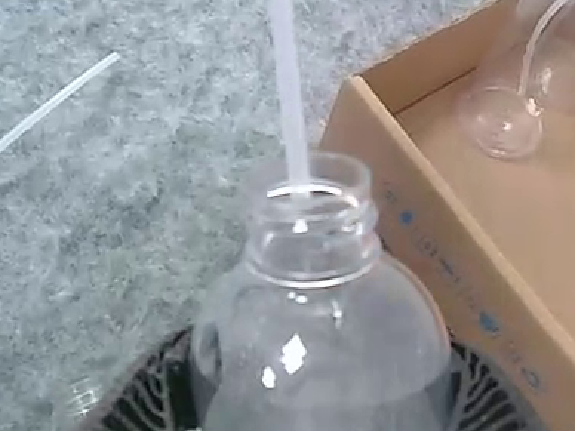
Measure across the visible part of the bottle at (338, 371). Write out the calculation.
True span ≈ 4.4 cm
Endpoints: (194, 371), (448, 371)
Span in pixels = 448 − 194 = 254 px
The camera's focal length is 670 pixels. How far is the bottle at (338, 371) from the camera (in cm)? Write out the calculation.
Depth = focal length × true span / span in pixels = 670 × 4.4 / 254 = 11.6 cm
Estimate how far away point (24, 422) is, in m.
0.209
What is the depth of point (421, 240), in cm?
24.1
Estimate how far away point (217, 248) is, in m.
0.246
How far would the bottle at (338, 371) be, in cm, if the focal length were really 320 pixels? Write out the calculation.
Depth = focal length × true span / span in pixels = 320 × 4.4 / 254 = 5.5 cm
